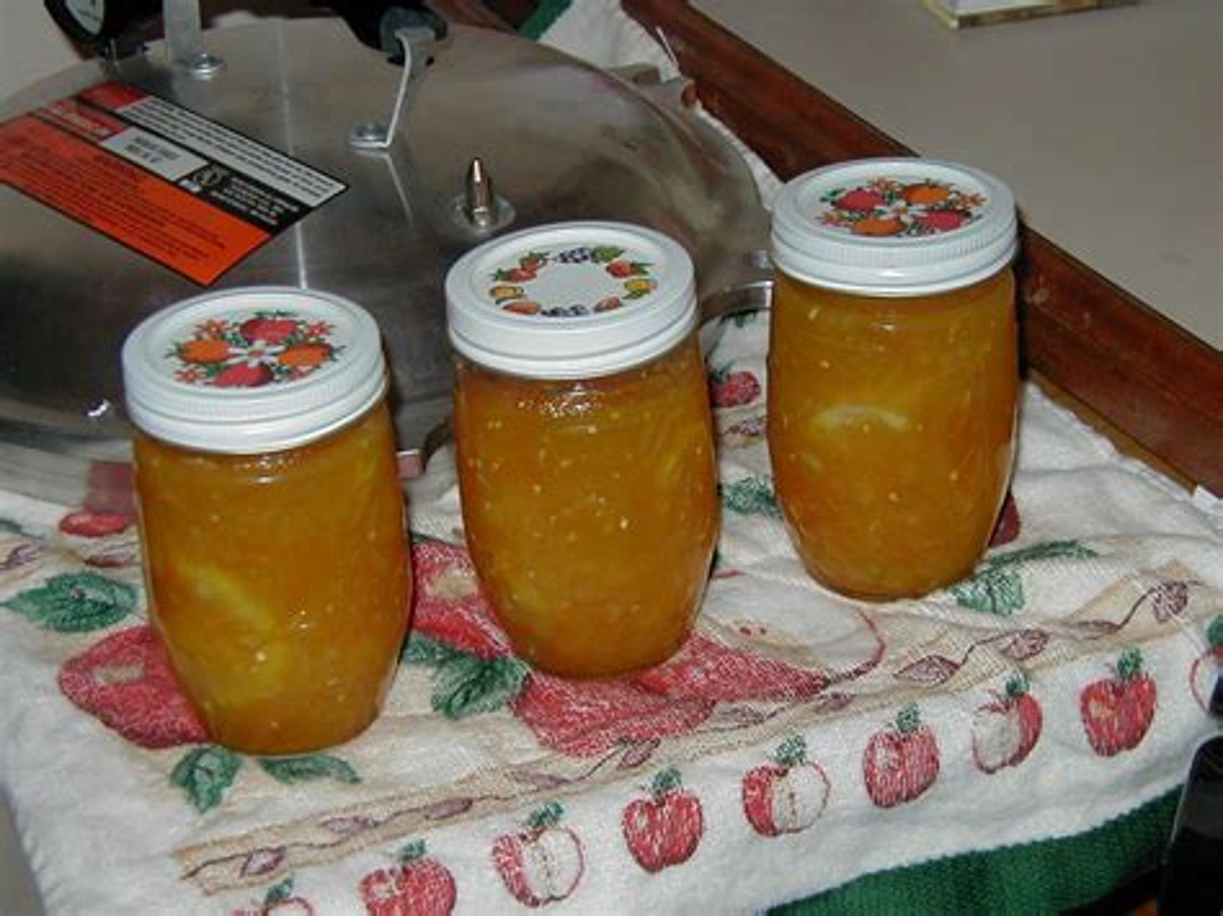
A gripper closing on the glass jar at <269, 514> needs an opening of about 7.4 cm.
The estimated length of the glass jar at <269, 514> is 13.0 cm.
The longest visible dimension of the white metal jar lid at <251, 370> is 7.2 cm.
